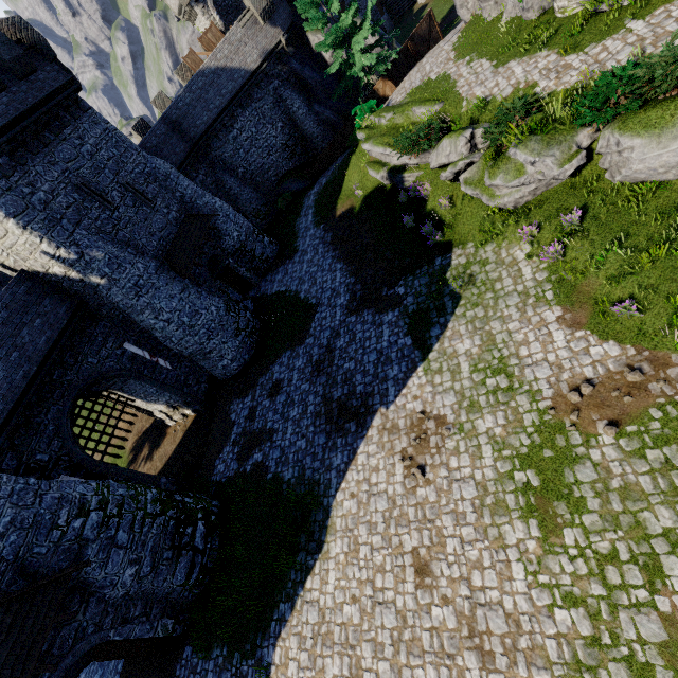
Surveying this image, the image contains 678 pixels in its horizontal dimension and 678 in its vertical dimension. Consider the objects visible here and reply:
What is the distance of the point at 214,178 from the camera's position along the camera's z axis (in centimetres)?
2792

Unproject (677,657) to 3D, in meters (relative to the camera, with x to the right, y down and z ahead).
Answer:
(5.92, 5.57, 5.93)

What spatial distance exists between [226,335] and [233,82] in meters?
19.8

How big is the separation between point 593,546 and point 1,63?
91.4 feet

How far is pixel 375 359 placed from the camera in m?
13.8

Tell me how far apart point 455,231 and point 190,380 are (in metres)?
17.6

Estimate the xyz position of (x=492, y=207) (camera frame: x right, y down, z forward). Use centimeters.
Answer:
(595, -512, 1317)

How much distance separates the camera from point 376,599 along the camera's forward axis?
9.37m

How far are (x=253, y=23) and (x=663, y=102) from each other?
87.7 ft

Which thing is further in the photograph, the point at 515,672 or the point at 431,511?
the point at 431,511

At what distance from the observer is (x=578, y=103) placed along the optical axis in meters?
10.6

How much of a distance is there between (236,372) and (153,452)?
901 centimetres

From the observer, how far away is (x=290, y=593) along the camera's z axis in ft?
36.8

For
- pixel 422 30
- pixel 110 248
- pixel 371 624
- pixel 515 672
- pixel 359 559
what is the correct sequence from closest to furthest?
pixel 515 672
pixel 371 624
pixel 359 559
pixel 110 248
pixel 422 30

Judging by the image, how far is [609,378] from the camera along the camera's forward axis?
8.53 m

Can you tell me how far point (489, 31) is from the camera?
17.0 metres

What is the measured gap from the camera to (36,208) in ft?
48.6

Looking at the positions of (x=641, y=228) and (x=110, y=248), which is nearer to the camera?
(x=641, y=228)

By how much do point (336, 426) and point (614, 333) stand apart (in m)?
9.45

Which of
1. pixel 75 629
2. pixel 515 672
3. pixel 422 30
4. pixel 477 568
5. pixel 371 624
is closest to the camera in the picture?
pixel 515 672

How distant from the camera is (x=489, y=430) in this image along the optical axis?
31.8 feet

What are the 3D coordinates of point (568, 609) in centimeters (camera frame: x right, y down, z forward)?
(475, 560, 702)

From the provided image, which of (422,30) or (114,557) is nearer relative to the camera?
(114,557)
